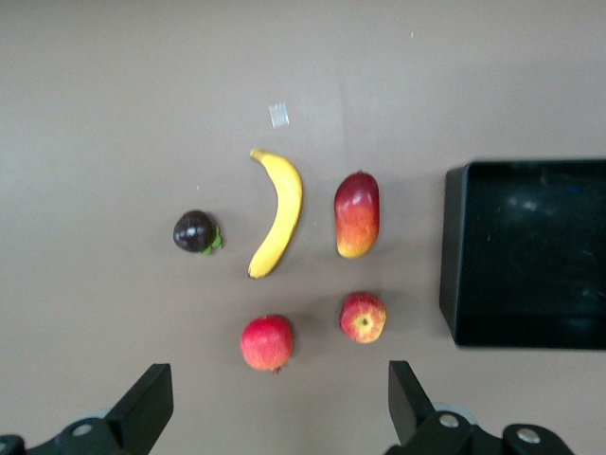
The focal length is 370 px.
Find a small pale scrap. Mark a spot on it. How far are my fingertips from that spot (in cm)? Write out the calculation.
Where the fingertips would meet: pixel (282, 370), depth ≈ 16.4 cm
Small pale scrap: pixel (278, 115), depth ≈ 53.0 cm
Forward = object depth − fingertip depth = 53.0 − 16.4 = 36.6 cm
Right of the fingertips ≈ -2.9 cm
Down from the fingertips ≈ -23.1 cm
Distance = √(forward² + right² + down²) = √(36.6² + (-2.9)² + (-23.1)²) = 43.4 cm
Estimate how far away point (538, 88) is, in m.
0.504
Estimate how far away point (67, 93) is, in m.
0.544
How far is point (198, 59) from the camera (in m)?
0.524
